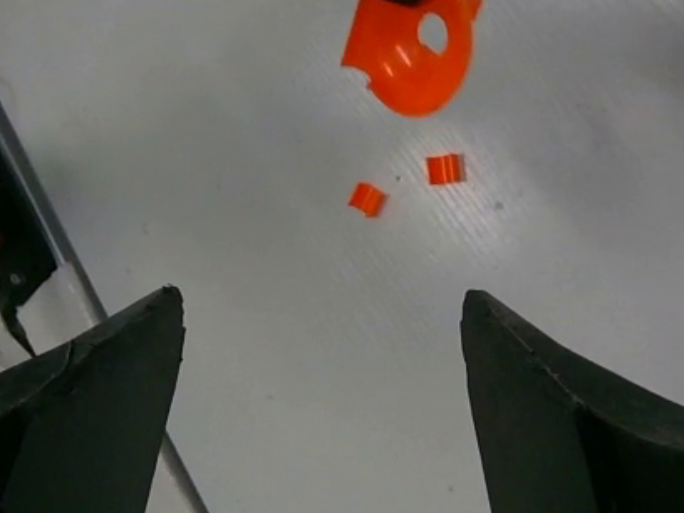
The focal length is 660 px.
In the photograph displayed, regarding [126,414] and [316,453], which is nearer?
[126,414]

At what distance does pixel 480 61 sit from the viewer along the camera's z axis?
0.35m

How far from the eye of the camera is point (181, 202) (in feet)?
1.59

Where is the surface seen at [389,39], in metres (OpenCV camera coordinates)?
(0.015, -0.068, 0.204)

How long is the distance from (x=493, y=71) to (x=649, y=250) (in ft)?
0.40

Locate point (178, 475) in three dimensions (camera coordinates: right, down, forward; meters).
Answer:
(-0.126, 0.168, 0.516)

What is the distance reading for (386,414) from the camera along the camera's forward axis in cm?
41.0

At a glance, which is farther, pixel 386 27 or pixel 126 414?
pixel 386 27

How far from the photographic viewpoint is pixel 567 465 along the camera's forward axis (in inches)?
3.07

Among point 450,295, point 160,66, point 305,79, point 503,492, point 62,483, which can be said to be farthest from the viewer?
point 160,66

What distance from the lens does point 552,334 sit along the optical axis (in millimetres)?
348

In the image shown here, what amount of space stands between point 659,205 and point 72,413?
0.968 ft

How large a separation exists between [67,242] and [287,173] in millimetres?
245

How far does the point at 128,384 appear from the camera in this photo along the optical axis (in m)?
0.11

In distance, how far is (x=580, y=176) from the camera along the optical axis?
0.33 m

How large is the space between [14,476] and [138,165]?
457 mm

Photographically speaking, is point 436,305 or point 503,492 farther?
point 436,305

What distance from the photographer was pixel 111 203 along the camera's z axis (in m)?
0.53

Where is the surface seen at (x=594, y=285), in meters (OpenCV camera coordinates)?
(0.128, 0.015, 0.334)

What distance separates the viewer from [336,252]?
417 mm

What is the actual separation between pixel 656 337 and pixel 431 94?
0.20 metres

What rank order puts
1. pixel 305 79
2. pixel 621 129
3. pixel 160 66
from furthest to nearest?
1. pixel 160 66
2. pixel 305 79
3. pixel 621 129

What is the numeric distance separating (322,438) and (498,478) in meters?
0.34
